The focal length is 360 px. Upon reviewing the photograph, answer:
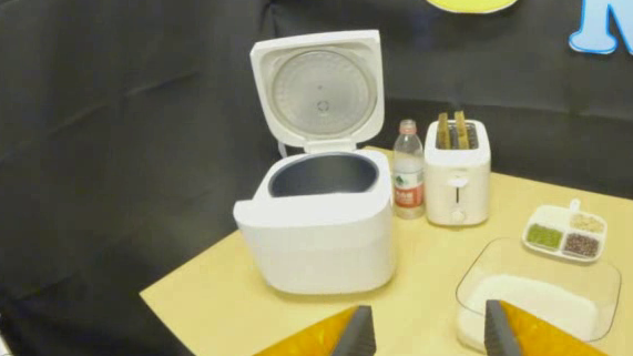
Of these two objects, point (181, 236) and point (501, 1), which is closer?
point (501, 1)

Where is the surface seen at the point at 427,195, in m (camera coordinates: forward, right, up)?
(0.725, 0.234, -0.045)

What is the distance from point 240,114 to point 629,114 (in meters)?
1.205

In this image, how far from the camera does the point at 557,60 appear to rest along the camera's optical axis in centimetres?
68.4

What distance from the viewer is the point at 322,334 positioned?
12.7 cm

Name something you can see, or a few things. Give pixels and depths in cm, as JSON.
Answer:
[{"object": "rice cooker", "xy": [319, 227], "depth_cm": 50.4}]

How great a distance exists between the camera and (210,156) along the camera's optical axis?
116.1cm

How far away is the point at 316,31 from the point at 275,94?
21.66 inches

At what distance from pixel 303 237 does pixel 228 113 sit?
79.0cm

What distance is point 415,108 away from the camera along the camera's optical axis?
1020 mm

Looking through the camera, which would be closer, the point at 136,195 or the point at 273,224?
the point at 273,224

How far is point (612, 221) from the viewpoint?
1.895 ft

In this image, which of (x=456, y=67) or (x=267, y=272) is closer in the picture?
(x=267, y=272)

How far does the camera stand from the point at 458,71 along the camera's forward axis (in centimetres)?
88.1

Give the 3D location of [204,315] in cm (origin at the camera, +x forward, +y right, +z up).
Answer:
(60.1, -23.0, -28.7)

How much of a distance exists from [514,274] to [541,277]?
5.0cm

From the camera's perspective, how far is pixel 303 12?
1129 mm

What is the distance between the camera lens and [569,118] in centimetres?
72.9
